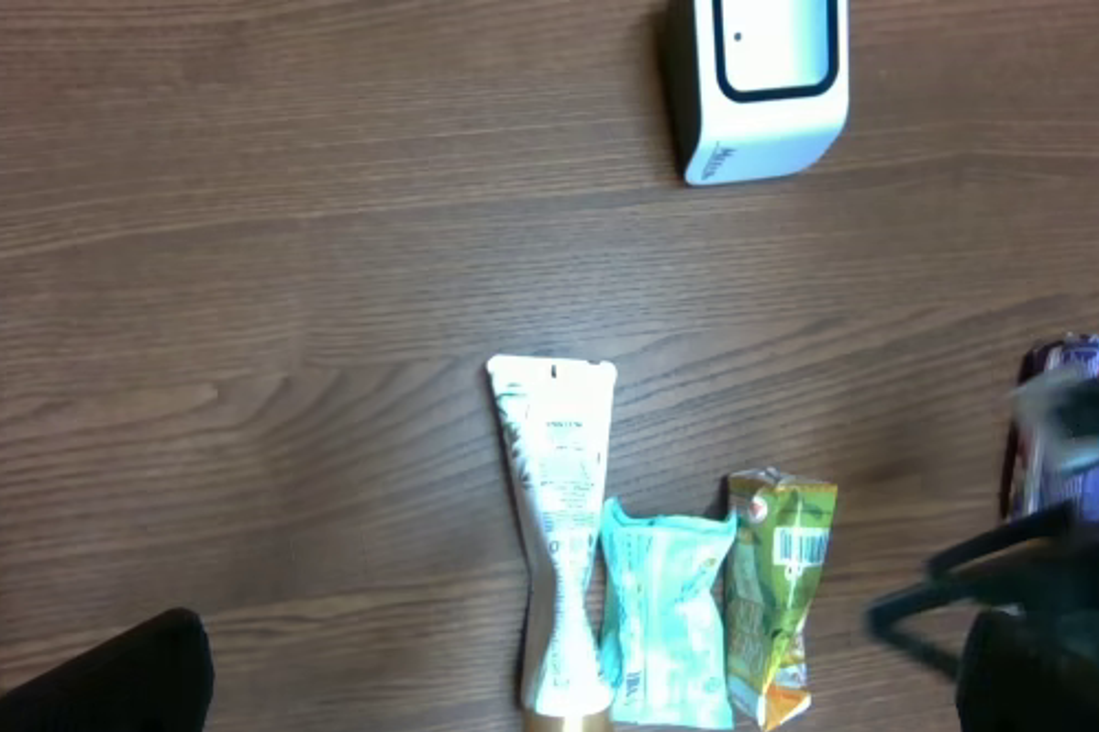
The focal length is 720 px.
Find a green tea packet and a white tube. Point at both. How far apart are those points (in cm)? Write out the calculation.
Green tea packet: at (781, 504), depth ≈ 37.4 cm
White tube: at (552, 392), depth ≈ 39.0 cm
Offset across the image ≈ 13.4 cm
Depth offset = 39.0 - 37.4 = 1.6 cm
Distance = sqrt(offset across the image^2 + depth offset^2) = sqrt(13.4^2 + 1.6^2) = 13.5 cm
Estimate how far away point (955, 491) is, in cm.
45.3
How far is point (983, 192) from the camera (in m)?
0.476
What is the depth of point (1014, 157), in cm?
48.2
